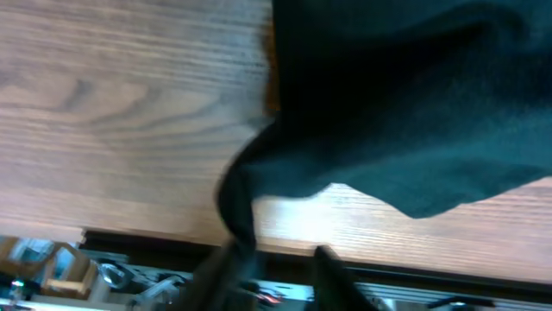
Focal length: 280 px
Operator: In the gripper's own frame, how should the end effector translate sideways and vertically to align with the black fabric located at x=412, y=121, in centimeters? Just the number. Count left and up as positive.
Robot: (-5, 4)
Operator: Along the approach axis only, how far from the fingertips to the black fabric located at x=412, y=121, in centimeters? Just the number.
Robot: 3
